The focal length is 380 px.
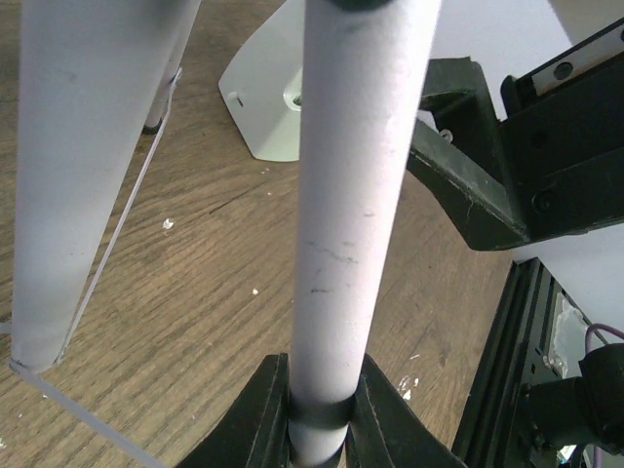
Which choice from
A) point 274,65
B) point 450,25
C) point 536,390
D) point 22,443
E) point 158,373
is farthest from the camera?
point 450,25

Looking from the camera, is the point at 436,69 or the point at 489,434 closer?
the point at 436,69

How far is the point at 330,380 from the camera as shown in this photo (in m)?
0.067

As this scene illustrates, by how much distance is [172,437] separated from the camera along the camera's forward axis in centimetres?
22.6

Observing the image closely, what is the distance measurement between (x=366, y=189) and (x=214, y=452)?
42mm

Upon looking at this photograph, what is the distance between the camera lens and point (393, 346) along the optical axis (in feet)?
1.199

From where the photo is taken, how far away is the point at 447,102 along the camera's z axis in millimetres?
131

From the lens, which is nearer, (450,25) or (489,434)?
(489,434)

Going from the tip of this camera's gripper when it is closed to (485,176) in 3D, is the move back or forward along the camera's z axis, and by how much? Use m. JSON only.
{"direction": "forward", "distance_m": 0.020}

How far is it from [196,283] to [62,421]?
11.3 centimetres

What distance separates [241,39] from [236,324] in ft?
1.183

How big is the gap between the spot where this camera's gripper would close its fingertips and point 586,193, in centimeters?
9.8

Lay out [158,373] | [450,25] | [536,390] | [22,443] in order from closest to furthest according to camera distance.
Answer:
[22,443] < [158,373] < [536,390] < [450,25]

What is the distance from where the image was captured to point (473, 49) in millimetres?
578

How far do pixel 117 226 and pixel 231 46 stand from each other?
289 mm

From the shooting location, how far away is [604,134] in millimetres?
125

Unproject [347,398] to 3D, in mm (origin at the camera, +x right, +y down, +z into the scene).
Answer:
(6, 30, 72)

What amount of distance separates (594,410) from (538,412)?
54mm

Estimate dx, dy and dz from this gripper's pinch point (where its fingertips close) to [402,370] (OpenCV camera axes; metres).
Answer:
(0.080, 0.090, 0.262)

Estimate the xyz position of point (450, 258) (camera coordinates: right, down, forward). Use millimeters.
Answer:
(177, 28, 501)

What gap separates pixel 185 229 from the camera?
11.71 inches

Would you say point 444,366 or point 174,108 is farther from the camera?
point 444,366

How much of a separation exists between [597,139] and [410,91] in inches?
4.74

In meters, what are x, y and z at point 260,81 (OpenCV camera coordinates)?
(-0.052, -0.146, 0.356)

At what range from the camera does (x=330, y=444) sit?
75 mm

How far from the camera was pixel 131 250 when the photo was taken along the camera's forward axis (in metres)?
0.265

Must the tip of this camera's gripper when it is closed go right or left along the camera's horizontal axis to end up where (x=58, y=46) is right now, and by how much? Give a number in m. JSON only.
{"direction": "left", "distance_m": 0.037}
